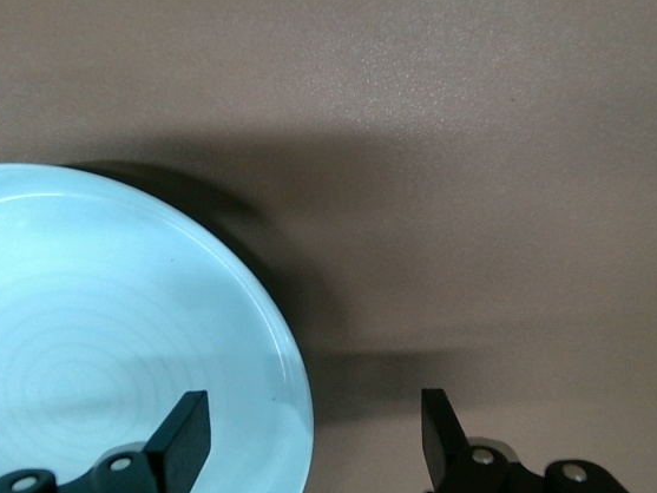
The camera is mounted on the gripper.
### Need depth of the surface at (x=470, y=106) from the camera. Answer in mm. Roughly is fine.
Maybe 155mm.

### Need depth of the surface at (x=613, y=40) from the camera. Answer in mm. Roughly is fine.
Maybe 148mm.

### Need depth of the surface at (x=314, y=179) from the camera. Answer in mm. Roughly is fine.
Maybe 163mm.

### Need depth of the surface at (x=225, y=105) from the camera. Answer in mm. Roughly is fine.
Maybe 158mm.

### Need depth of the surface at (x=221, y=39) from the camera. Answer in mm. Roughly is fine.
Maybe 153mm.

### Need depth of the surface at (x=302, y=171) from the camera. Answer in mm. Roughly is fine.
Maybe 163mm.

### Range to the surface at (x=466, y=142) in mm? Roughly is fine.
Roughly 158mm.

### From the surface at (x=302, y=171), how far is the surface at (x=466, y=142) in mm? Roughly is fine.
My estimate is 59mm.

